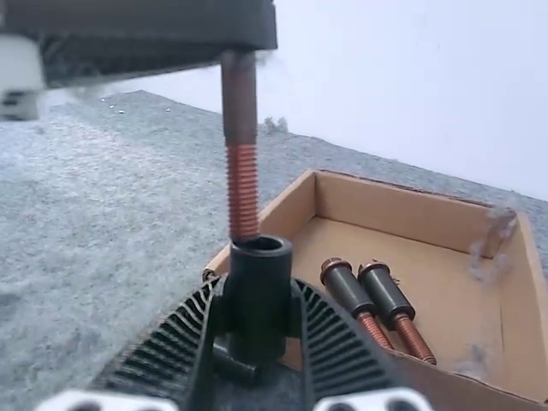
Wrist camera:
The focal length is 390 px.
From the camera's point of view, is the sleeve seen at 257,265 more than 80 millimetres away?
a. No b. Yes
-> b
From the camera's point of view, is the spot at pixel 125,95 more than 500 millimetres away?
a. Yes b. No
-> a
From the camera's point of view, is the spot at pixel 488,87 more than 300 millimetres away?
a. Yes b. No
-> a
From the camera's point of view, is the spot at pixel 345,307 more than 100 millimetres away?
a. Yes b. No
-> a
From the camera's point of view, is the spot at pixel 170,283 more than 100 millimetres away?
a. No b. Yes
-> b
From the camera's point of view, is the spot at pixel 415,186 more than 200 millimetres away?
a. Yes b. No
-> a
